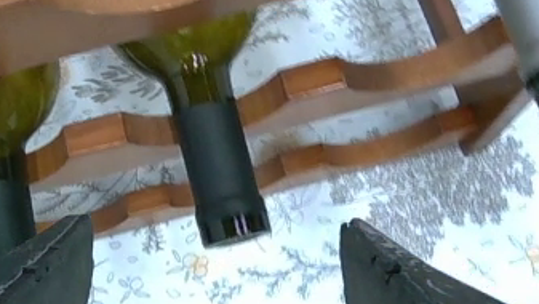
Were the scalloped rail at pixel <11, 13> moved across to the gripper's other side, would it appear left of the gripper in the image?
No
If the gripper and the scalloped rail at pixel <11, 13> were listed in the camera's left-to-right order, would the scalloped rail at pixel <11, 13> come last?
No
